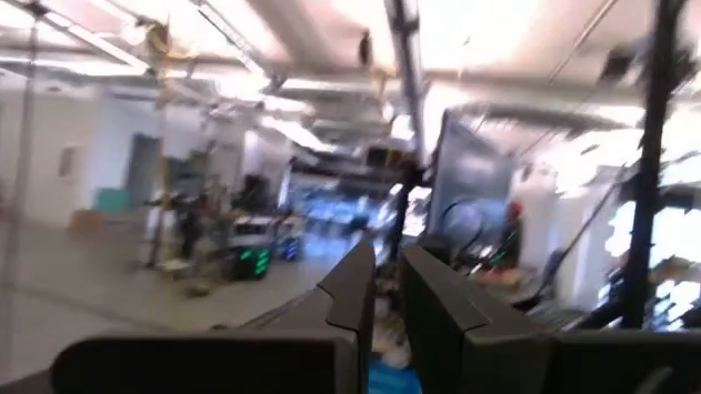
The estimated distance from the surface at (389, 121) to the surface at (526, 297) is 12.6 feet.
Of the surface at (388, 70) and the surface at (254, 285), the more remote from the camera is the surface at (254, 285).
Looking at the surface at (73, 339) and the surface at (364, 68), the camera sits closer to the surface at (73, 339).
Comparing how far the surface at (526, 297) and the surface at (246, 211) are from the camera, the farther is the surface at (246, 211).
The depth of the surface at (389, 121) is 15.4 feet.
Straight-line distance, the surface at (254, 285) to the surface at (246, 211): 3.4 feet.
